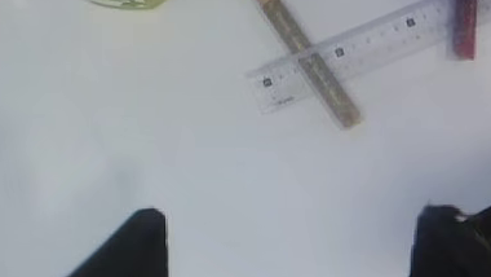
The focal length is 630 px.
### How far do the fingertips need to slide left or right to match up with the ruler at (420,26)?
8.9 cm to the right

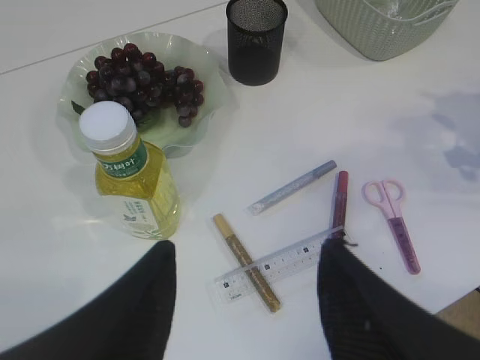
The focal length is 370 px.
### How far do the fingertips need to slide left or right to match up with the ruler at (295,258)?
6.1 cm to the right

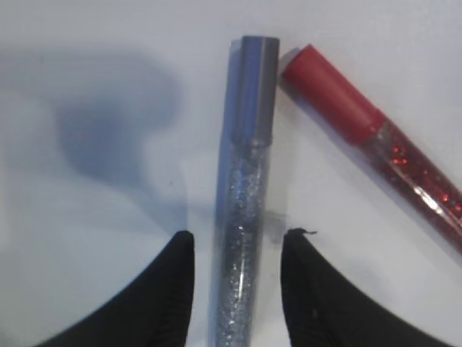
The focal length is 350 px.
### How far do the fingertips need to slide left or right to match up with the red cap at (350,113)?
3.4 cm to the right

